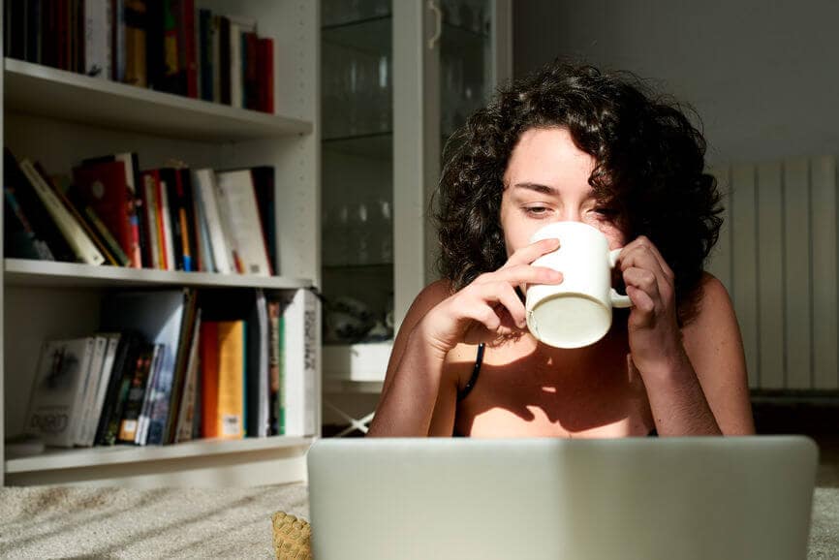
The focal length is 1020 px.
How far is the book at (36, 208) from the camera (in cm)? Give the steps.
Edges: (5, 147), (74, 262)
Physical size ≈ 26.0 cm
Apparent size = √((74 − 5)² + (262 − 147)²) = 134 px
Distance from the camera = focal length × physical size ÷ apparent size = 1020 × 26.0 ÷ 134 = 197.9 cm
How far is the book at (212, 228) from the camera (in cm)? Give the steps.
Edges: (201, 169), (223, 274)
Physical size ≈ 24.5 cm
Apparent size = √((223 − 201)² + (274 − 169)²) = 107 px
Distance from the camera = focal length × physical size ÷ apparent size = 1020 × 24.5 ÷ 107 = 233.6 cm
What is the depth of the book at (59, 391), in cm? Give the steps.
Edges: (68, 339), (48, 445)
Physical size ≈ 22.6 cm
Apparent size = √((68 − 48)² + (445 − 339)²) = 108 px
Distance from the camera = focal length × physical size ÷ apparent size = 1020 × 22.6 ÷ 108 = 213.4 cm
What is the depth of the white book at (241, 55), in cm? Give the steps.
Edges: (241, 21), (241, 108)
Physical size ≈ 21.0 cm
Apparent size = 108 − 21 = 87 px
Distance from the camera = focal length × physical size ÷ apparent size = 1020 × 21.0 ÷ 87 = 246.2 cm
